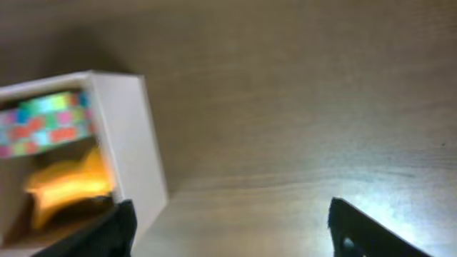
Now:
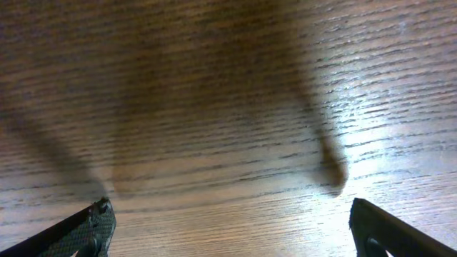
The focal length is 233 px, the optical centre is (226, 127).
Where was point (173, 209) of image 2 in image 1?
[259, 193]
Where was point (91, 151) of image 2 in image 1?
[241, 169]
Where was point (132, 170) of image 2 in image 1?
[251, 177]
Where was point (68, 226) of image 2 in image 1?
on the gripper
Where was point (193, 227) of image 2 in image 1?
[265, 202]
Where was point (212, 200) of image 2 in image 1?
[273, 190]
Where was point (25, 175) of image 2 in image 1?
[219, 176]
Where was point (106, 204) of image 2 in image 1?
on the gripper
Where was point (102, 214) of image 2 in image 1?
on the gripper
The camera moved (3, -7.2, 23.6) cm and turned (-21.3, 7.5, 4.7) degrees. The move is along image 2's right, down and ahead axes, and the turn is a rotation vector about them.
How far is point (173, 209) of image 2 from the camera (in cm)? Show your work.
Match in image 1: (259, 193)
Lens distortion: small
With the camera's turn undone = (259, 193) rotated by (21.3, -7.5, -4.7) degrees = (229, 103)
Shift in y = 103 - 209 = -106 px
Pixels from centre = 103 - 127 = -24 px
Depth = (focal length * move down - pixels from centre * move ahead) / shift = (233 * (-7.2) - (-24) * 23.6) / (-106) = (-1677.6 - (-566.4)) / (-106) = -1111.2 / (-106) = 10.5 cm
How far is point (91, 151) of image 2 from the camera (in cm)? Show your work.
Match in image 1: (241, 169)
Lens distortion: small
With the camera's turn undone = (241, 169) rotated by (21.3, -7.5, -4.7) degrees = (210, 81)
Shift in x = 210 - 91 = 119 px
Pixels from centre = 210 - 226 = -16 px
Depth = (focal length * move right - pixels from centre * move ahead) / shift = (233 * 3 - (-16) * 23.6) / 119 = (699 - (-377.6)) / 119 = 1076.6 / 119 = 9.0 cm
